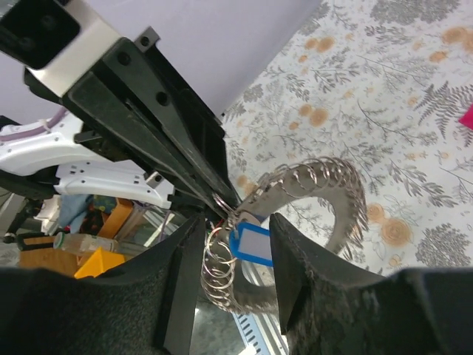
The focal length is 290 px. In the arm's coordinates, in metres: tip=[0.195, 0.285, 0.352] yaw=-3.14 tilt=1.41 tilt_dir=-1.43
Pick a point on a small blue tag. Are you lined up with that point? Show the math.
Small blue tag: at (252, 245)
Going straight down, the gripper lands at: (407, 286)
Offset right in the image ≈ -0.016 m
Offset up in the image ≈ -0.005 m (as if seen from straight overhead; perspective puts the point's pixel above the landing spot)
Image right, in the arm's axes = (cos(yaw), sin(yaw)) = (cos(-3.14), sin(-3.14)) = (-1.000, -0.002)
Image up, in the arm's axes = (-sin(yaw), cos(yaw)) = (0.002, -1.000)
Move = offset right × image right + offset up × image up = -0.016 × (-1.000, -0.002) + (-0.005) × (0.002, -1.000) = (0.016, 0.005) m
Goal = tip + move = (0.195, 0.285) + (0.016, 0.005) = (0.211, 0.290) m
Distance to move = √(0.016² + 0.005²) = 0.017 m
Lined up (within 0.02 m)? 0.017 < 0.02, so yes
